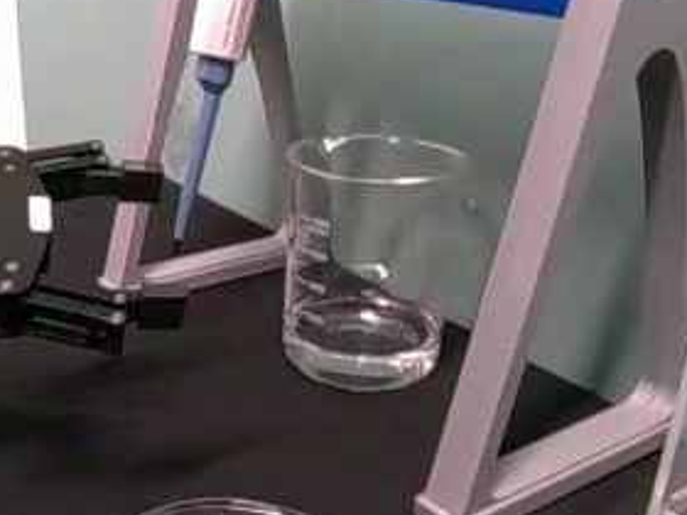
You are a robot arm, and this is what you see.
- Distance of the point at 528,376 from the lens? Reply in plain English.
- The point at 528,376 is at a depth of 54.4 cm.
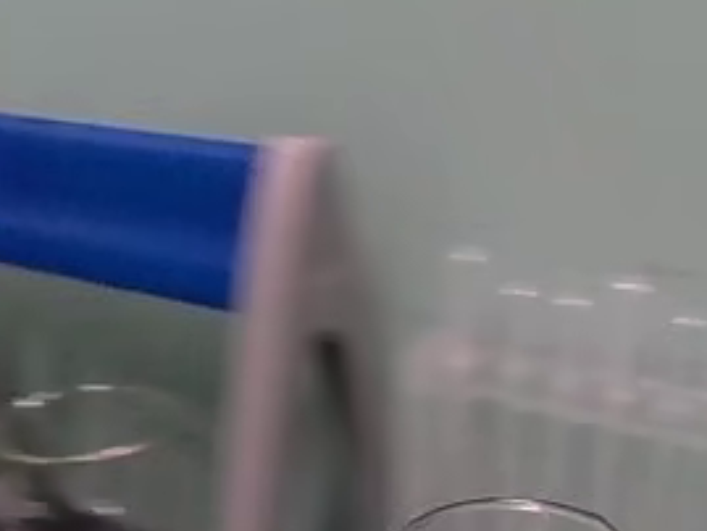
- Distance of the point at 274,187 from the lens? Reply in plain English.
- The point at 274,187 is at a depth of 40.7 cm.
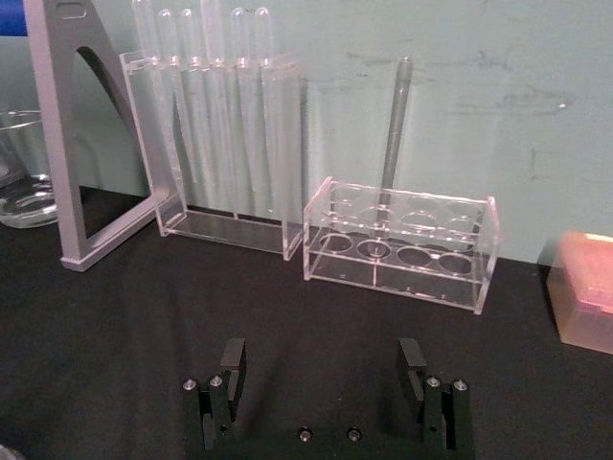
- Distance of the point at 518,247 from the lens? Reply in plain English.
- The point at 518,247 is at a depth of 36.7 cm.
